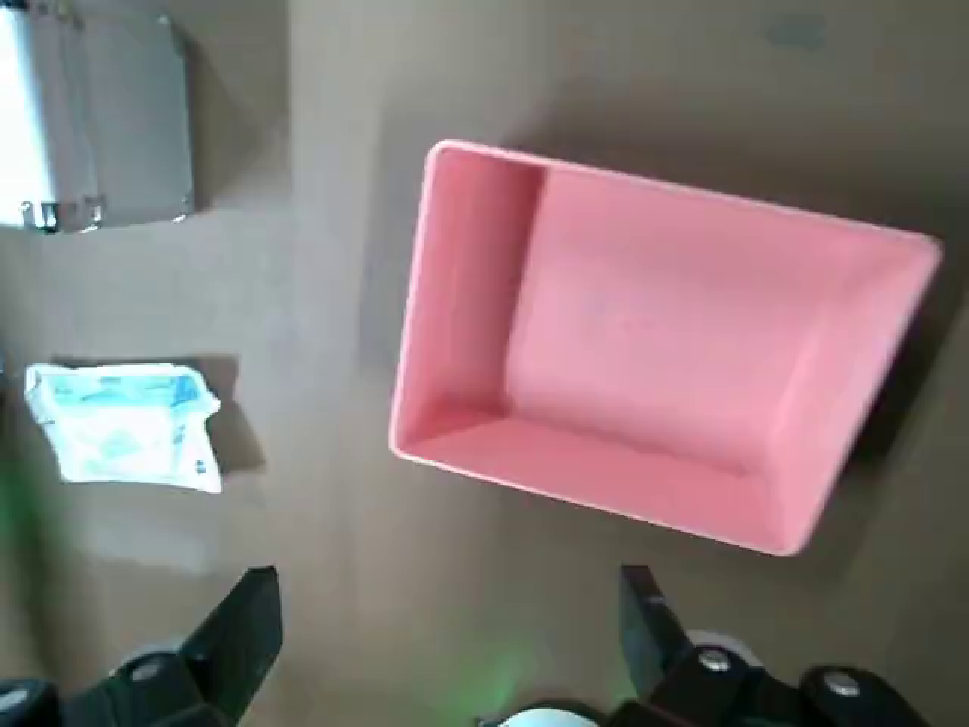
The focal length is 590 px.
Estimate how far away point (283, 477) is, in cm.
62.5
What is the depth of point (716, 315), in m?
0.480
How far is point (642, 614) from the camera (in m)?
0.115
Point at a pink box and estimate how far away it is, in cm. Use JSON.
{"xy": [657, 352], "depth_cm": 49.9}
